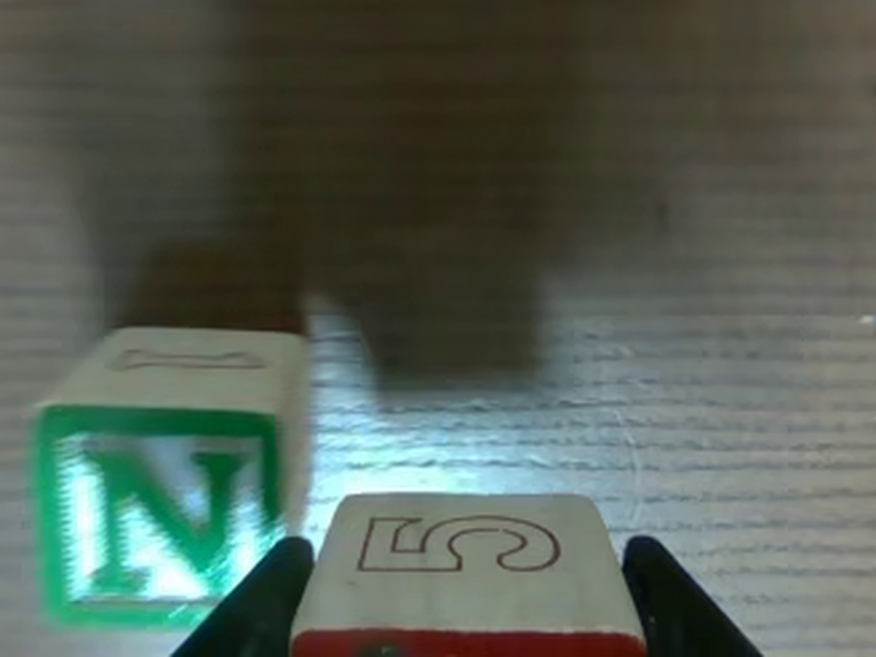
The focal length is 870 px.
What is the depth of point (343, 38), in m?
0.120
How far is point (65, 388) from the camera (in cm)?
10.4
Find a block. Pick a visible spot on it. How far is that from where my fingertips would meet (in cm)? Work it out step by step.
Where the fingertips would meet: at (443, 591), depth ≈ 9.5 cm
Block: at (466, 628), depth ≈ 7.3 cm
Ahead = object depth - fingertip depth = 7.3 - 9.5 = -2.2 cm
Right of the fingertips ≈ 0.2 cm
Down from the fingertips ≈ -0.5 cm
Total distance = sqrt(ahead^2 + right^2 + down^2) = sqrt((-2.2)^2 + 0.2^2 + (-0.5)^2) = 2.3 cm
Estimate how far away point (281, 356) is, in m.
0.120
